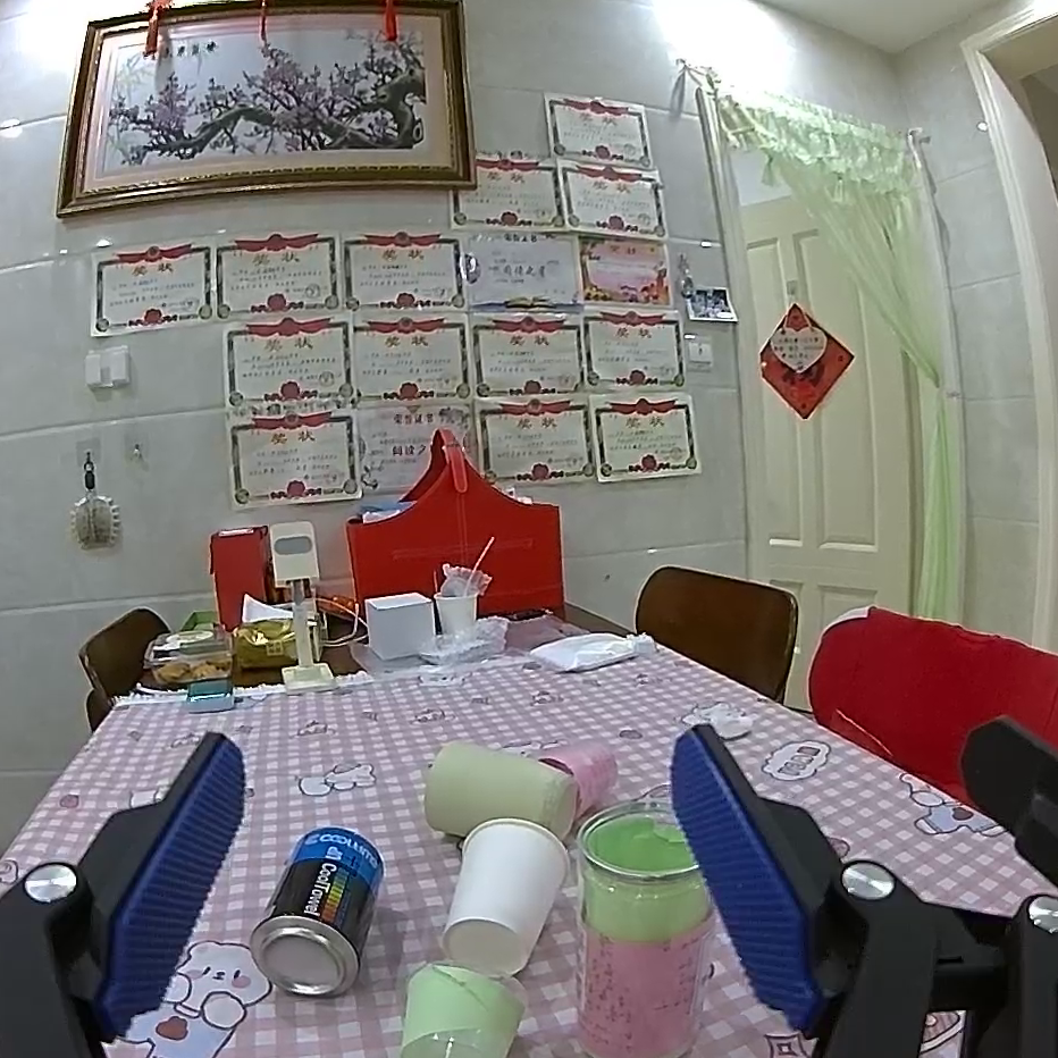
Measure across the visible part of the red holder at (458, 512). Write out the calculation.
Physical span ≈ 41.6 cm
Opposite edges: (346, 528), (558, 517)
Apparent span = √((558 − 346)² + (528 − 517)²) = 212 px
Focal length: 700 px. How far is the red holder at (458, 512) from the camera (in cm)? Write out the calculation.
Distance from the camera = focal length × physical span / apparent span = 700 × 41.6 / 212 = 137.4 cm
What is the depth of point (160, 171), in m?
1.30
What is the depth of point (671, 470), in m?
1.64
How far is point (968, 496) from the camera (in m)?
1.90
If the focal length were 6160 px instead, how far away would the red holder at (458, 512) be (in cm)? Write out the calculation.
Distance from the camera = focal length × physical span / apparent span = 6160 × 41.6 / 212 = 1208.8 cm
